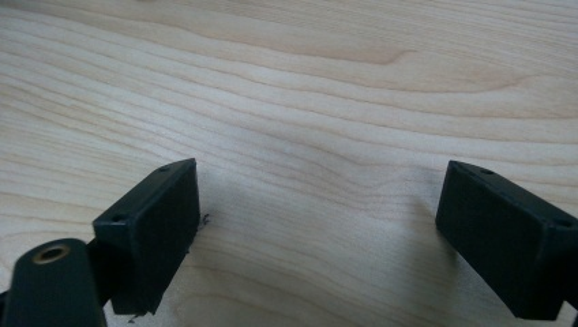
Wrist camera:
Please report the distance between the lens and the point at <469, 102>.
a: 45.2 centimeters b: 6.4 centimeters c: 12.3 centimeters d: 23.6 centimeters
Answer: c: 12.3 centimeters
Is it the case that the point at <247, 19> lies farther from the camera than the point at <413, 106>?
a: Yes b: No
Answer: a: Yes
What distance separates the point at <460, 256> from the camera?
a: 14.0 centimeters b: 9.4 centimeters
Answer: b: 9.4 centimeters
